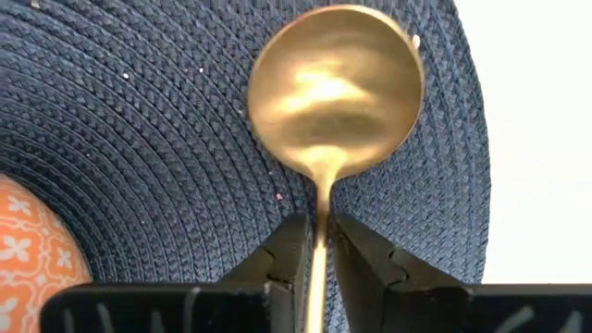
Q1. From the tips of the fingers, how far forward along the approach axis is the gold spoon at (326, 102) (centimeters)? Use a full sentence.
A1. Along the gripper's pointing direction, the gold spoon at (326, 102) lies ahead of the fingertips by 0.8cm.

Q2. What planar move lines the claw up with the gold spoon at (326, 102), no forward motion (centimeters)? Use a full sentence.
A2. The end effector points straight at the gold spoon at (326, 102) after shifting 0.1cm to the right and 4.1cm up.

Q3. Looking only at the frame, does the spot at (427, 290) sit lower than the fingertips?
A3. Yes.

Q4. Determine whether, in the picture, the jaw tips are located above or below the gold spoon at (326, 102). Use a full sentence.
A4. The jaw tips appear below the gold spoon at (326, 102) in the picture.

